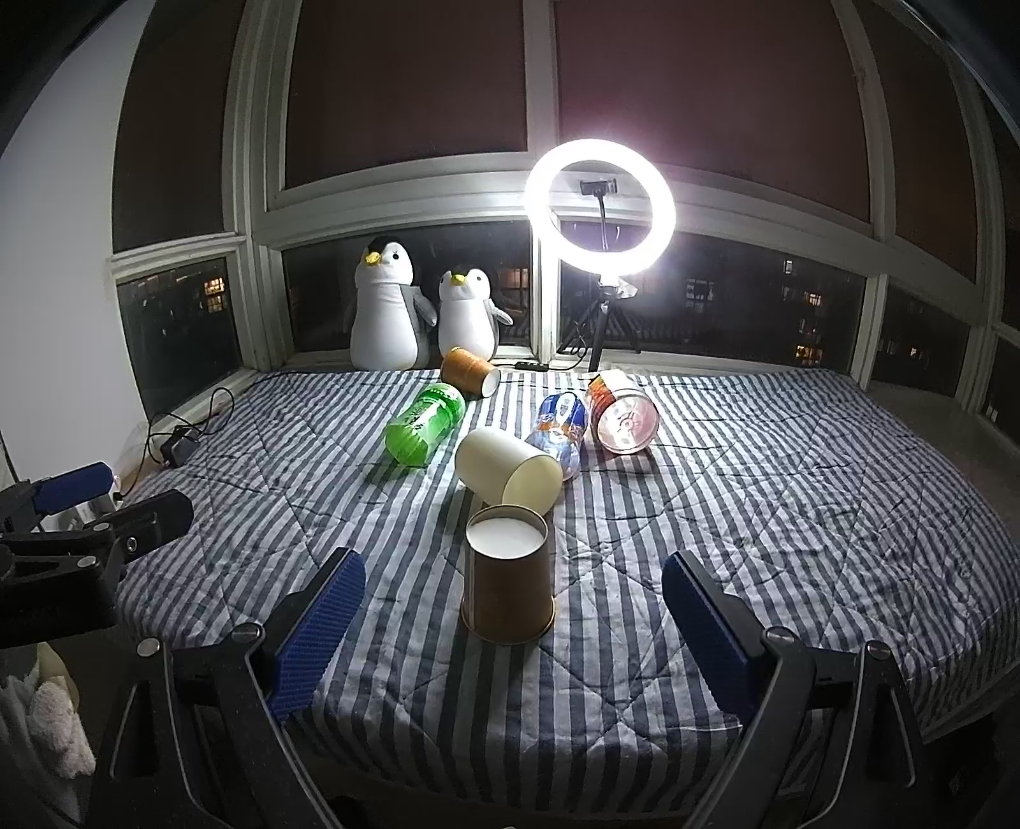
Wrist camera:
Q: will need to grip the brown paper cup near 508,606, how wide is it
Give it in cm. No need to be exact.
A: 6 cm
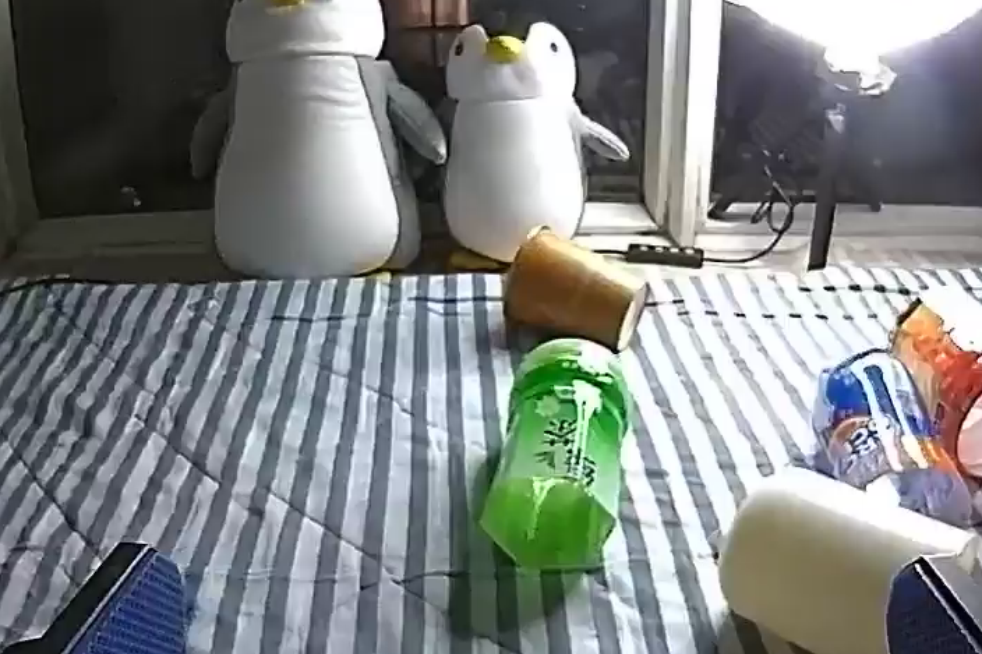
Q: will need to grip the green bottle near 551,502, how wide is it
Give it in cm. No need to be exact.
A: 6 cm
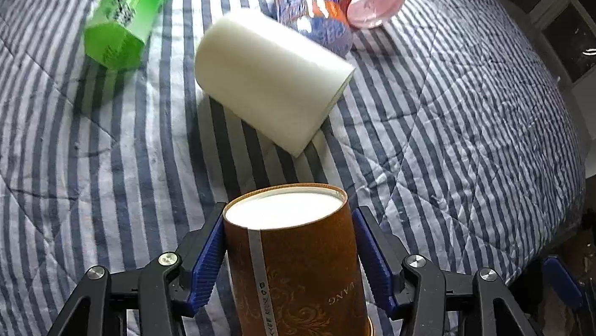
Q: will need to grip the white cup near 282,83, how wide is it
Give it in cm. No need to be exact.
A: 7 cm
